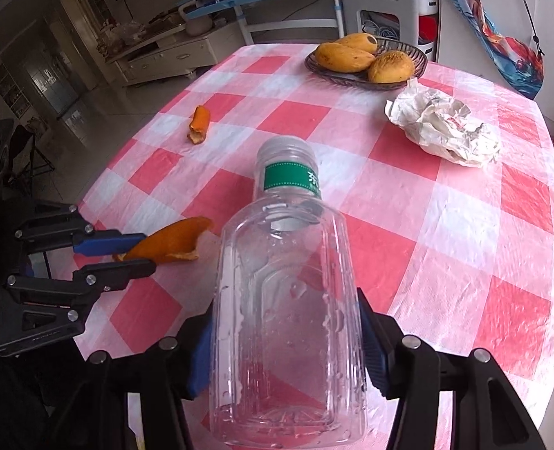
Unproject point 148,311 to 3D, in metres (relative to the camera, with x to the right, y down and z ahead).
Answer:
(-0.094, 0.061, 0.157)

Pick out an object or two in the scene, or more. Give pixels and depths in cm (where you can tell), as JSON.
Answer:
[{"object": "clear empty bottle", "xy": [285, 306]}, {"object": "checked tablecloth", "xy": [453, 224], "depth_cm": 13.4}, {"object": "wicker basket", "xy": [418, 57], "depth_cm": 21.7}]

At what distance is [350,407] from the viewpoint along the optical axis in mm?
61

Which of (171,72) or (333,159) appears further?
(171,72)

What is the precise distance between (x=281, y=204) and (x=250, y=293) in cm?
3.8

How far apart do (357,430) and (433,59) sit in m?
1.244

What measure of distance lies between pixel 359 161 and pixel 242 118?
13.7 cm

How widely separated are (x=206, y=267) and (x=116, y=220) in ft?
0.429

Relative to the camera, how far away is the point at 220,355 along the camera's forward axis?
76 millimetres

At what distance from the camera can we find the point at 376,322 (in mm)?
80

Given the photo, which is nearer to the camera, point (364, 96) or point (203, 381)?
point (203, 381)

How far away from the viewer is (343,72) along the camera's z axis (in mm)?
245

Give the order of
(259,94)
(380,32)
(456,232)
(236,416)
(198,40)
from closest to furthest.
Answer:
1. (236,416)
2. (456,232)
3. (259,94)
4. (380,32)
5. (198,40)

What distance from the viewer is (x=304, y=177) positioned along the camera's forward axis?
131 millimetres

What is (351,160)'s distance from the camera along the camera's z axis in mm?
182

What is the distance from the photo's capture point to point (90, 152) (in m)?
1.478

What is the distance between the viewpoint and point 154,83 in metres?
1.763

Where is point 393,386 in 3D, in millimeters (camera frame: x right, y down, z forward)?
(34, 48, 57)
